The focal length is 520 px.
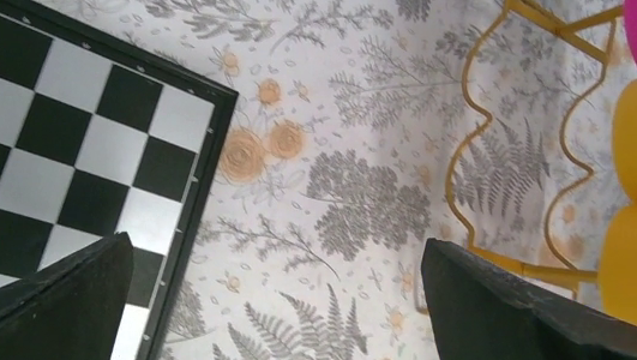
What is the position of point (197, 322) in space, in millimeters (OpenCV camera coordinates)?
(-86, 101, 359)

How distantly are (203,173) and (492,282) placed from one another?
0.27 meters

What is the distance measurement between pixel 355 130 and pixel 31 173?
9.85 inches

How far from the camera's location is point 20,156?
288 mm

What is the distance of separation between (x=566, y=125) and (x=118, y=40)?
48.2 centimetres

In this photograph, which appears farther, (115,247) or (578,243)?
(578,243)

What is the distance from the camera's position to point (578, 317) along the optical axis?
9.1 centimetres

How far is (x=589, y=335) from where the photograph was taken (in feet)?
0.26

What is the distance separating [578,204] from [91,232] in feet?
1.68

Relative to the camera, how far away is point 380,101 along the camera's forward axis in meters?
0.45

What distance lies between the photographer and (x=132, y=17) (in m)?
0.35

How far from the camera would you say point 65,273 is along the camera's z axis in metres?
0.11

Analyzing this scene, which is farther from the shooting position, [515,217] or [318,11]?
[515,217]

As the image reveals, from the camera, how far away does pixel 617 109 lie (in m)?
0.32

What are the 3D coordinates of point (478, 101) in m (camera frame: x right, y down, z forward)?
(0.155, -0.077, 0.516)

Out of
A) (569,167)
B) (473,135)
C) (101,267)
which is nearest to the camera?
(101,267)

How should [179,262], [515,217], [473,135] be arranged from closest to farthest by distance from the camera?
[179,262] < [473,135] < [515,217]

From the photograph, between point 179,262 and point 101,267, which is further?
point 179,262

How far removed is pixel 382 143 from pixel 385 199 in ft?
0.16

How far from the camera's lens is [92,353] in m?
0.12

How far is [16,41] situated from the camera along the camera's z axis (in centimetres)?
29.1

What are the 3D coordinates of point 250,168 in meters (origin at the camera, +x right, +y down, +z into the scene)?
(-0.052, -0.008, 0.386)
